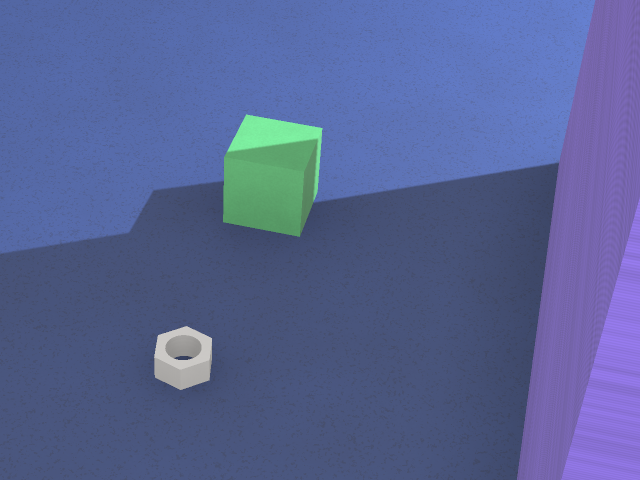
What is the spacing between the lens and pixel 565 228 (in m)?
0.405

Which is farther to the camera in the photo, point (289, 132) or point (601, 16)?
point (289, 132)

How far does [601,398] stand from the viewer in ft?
0.767

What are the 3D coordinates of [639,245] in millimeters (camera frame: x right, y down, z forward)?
(55, 1, 211)

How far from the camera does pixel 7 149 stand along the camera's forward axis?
53.8 centimetres

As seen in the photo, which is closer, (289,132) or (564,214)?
(564,214)

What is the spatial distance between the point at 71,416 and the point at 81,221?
0.108 meters

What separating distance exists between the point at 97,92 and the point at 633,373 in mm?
397

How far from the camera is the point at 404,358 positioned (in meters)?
0.450

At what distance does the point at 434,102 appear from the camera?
590 mm

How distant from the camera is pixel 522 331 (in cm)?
46.6

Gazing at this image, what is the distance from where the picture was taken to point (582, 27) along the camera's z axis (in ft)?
2.161

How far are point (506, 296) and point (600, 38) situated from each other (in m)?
0.114

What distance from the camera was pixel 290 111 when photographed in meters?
0.576

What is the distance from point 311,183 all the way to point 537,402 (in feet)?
0.539

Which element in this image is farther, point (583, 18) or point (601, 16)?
point (583, 18)

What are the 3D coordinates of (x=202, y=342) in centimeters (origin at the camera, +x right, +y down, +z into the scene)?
(-4.2, 3.6, 43.5)

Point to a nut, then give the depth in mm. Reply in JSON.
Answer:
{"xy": [183, 369], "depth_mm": 425}
